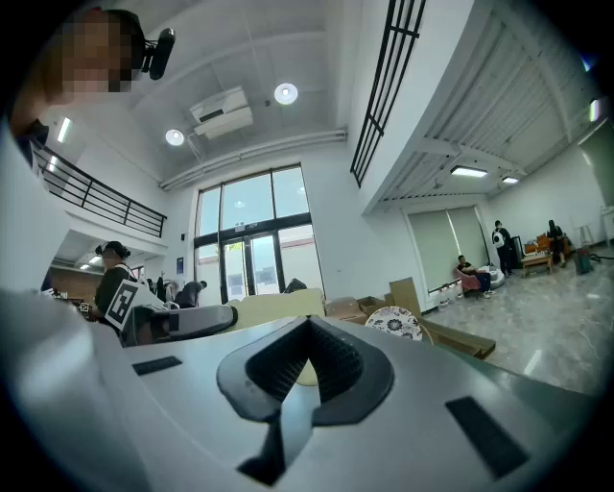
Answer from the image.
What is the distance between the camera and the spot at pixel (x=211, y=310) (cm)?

13.1cm

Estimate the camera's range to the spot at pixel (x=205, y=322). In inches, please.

4.8in

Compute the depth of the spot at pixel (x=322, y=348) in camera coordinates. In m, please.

0.084m

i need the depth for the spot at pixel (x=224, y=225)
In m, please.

3.603m

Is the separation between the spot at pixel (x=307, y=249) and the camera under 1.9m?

no

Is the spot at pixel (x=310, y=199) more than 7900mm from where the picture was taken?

no

